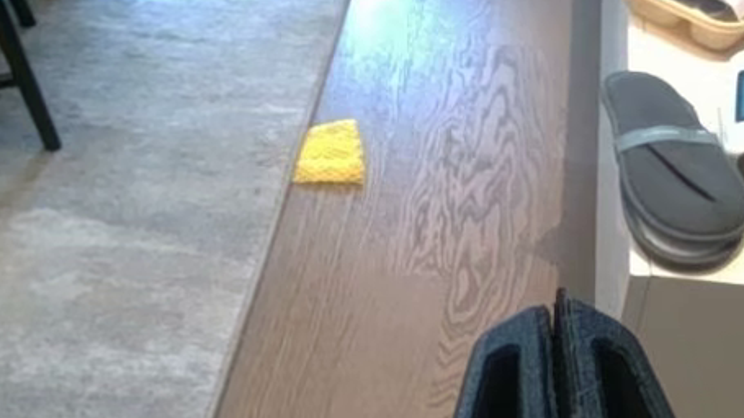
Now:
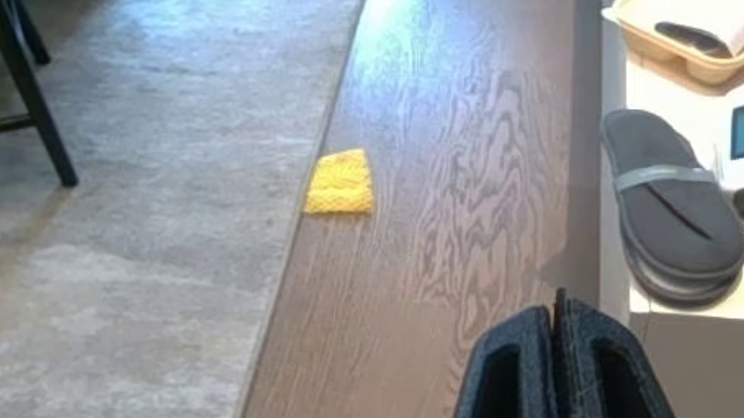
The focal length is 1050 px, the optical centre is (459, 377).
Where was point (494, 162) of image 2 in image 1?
[489, 136]
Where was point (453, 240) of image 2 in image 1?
[446, 213]
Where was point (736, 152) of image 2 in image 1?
[741, 115]
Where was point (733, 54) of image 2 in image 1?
[739, 18]
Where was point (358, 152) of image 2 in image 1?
[350, 123]
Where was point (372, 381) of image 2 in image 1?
[359, 352]
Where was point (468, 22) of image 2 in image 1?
out of view
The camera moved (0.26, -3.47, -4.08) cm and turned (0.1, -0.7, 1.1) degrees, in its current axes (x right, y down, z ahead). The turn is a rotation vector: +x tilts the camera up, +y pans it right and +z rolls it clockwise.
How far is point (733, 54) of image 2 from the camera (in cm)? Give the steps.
In image 1: (739, 18)
Lens distortion: small
Corrected for the turn = (739, 18) rotated by (-0.1, 0.7, -1.1) degrees = (746, 13)
Disparity in y = 13 - 54 = -41 px
Pixels from centre = 13 - 377 = -364 px
Depth = (focal length × move down - pixels from centre × move ahead) / disparity = (1050 × (-3.47) - (-364) × (-4.08)) / (-41) = (-3643.5 - 1485.12) / (-41) = -5128.62 / (-41) = 125.1 cm
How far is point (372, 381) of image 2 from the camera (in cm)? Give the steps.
In image 1: (359, 352)
Lens distortion: small
Corrected for the turn = (359, 352) rotated by (-0.1, 0.7, -1.1) degrees = (371, 356)
Disparity in y = 356 - 381 = -25 px
Pixels from centre = 356 - 377 = -21 px
Depth = (focal length × move down - pixels from centre × move ahead) / disparity = (1050 × (-3.47) - (-21) × (-4.08)) / (-25) = (-3643.5 - 85.68) / (-25) = -3729.18 / (-25) = 149.2 cm
